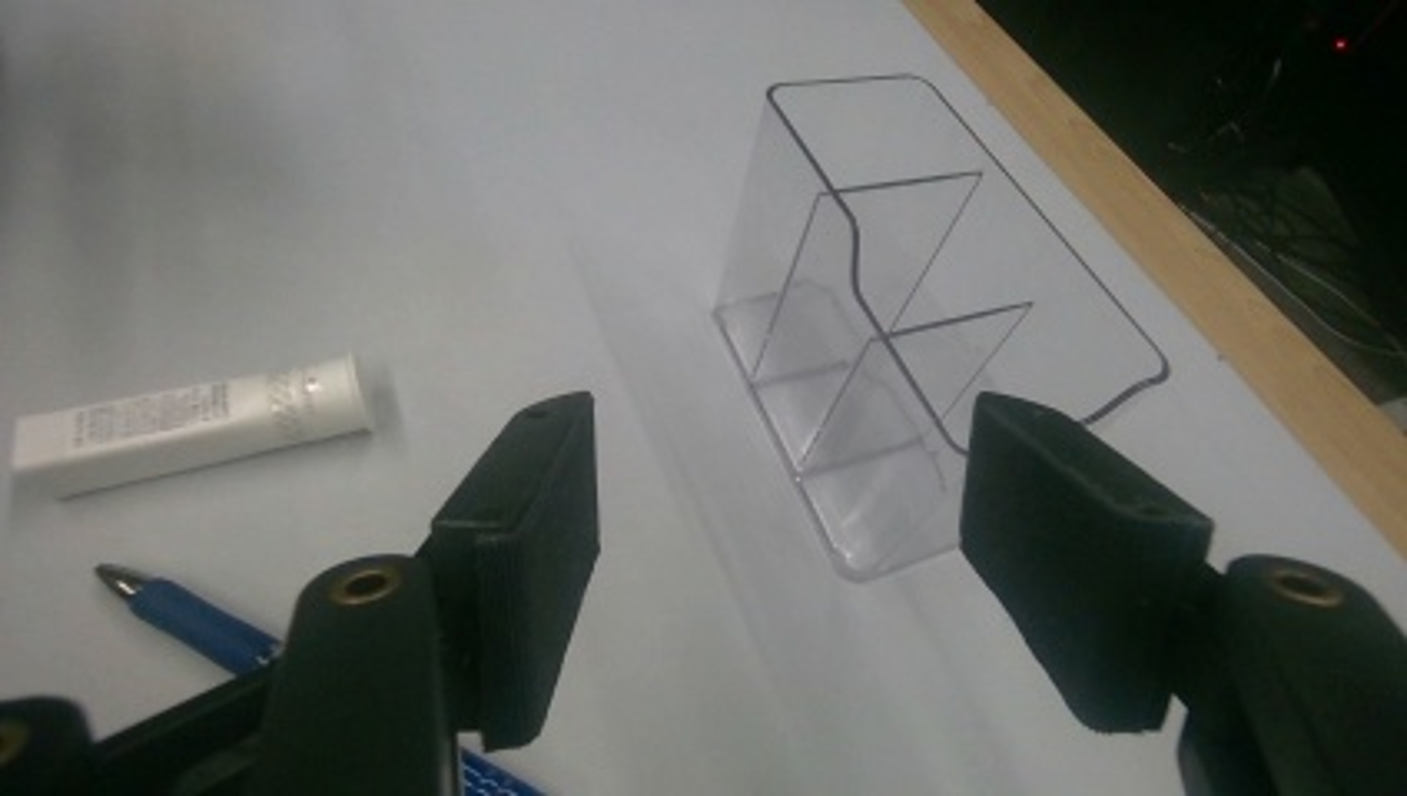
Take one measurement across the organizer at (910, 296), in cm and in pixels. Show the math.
Physical size: about 10.9 cm
Edge pixels: (758, 400), (1020, 191)
Apparent size = sqrt((1020 - 758)^2 + (400 - 191)^2) = 335 px
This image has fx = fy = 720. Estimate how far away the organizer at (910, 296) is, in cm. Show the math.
Depth = focal length * physical size / apparent size = 720 * 10.9 / 335 = 23.4 cm
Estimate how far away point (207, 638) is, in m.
0.188
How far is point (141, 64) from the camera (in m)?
0.318
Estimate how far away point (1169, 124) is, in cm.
140.0
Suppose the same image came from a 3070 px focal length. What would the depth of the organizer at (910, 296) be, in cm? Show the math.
Depth = focal length * physical size / apparent size = 3070 * 10.9 / 335 = 99.9 cm
